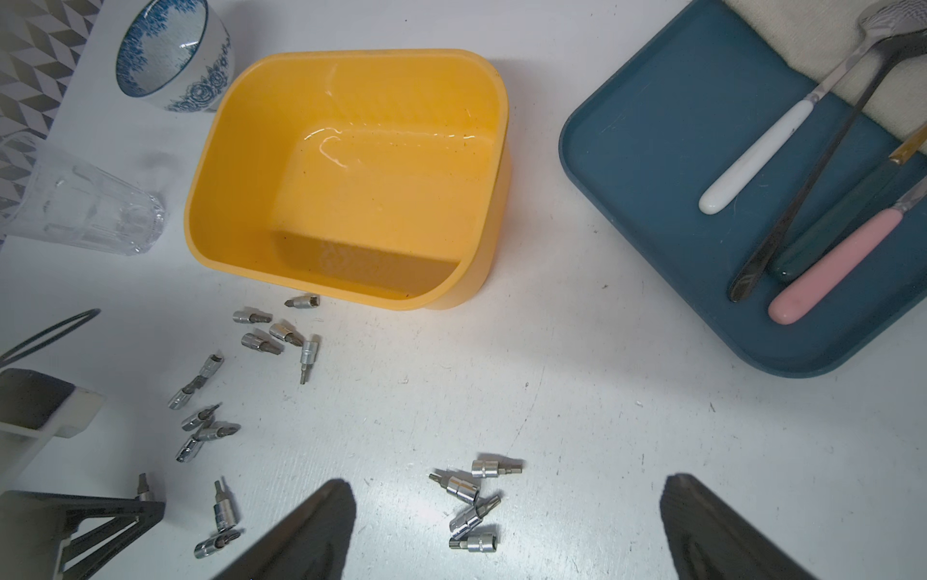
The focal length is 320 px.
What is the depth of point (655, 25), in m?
0.256
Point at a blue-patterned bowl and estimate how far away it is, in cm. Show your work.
Position in the image: (185, 75)
Endpoints: (117, 56), (233, 56)
Size in the image = 233 - 117 = 116 px
Physical size ≈ 12.2 cm
Depth = focal length · physical size / size in the image = 320 · 12.2 / 116 = 33.7 cm
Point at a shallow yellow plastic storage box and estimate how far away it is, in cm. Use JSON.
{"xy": [349, 192], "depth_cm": 28.9}
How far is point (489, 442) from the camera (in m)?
0.227
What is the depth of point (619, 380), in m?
0.215
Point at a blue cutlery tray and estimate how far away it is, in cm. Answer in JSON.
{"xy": [687, 105], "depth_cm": 23.5}
